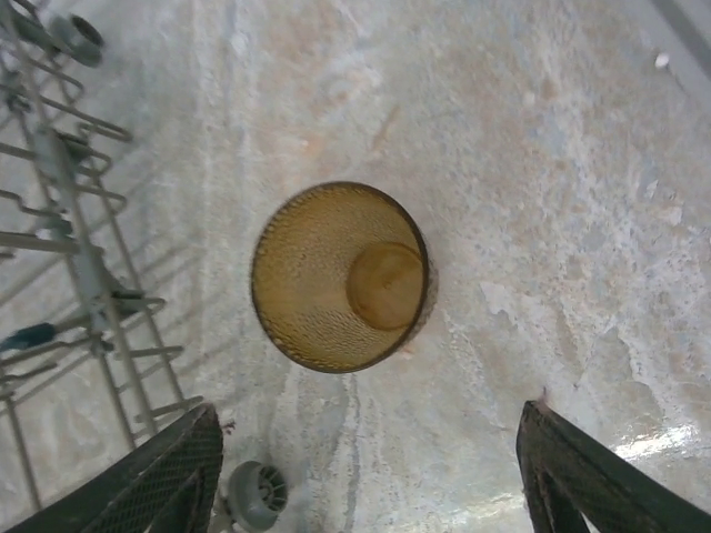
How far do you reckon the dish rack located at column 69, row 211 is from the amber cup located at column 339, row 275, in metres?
0.138
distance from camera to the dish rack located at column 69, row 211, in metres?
0.212
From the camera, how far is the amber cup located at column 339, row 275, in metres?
0.238
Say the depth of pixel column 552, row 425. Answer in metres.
0.078
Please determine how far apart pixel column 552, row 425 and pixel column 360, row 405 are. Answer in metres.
0.171
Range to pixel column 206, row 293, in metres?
0.280
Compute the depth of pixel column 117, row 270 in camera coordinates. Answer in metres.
0.307
